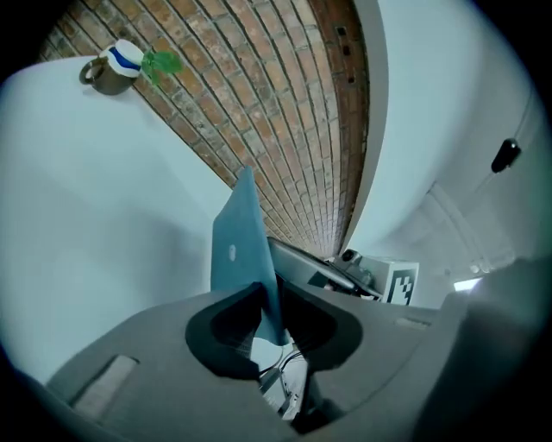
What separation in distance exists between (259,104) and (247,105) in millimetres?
38

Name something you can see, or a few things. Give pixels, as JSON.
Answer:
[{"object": "notebook", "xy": [238, 249]}]

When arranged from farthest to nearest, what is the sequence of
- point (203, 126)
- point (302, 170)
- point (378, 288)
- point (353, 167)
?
point (353, 167) → point (302, 170) → point (203, 126) → point (378, 288)

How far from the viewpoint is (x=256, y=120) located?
1.326 feet

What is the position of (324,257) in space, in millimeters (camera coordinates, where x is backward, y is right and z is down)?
(-2605, 1102, 841)

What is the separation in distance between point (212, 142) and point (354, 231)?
1497mm

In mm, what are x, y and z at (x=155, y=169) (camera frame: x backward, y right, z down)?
(-187, -219, -91)

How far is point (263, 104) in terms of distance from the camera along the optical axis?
365 millimetres

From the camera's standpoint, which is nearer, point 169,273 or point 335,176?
point 169,273

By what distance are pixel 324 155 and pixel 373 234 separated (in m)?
1.888

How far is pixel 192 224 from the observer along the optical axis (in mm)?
237

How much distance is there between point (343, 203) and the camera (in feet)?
3.384

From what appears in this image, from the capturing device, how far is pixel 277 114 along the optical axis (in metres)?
0.403

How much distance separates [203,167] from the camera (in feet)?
1.178

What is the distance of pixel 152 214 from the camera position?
159mm

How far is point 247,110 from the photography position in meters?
0.366

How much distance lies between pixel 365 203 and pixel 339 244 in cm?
146.5

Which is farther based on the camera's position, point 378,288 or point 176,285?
point 176,285
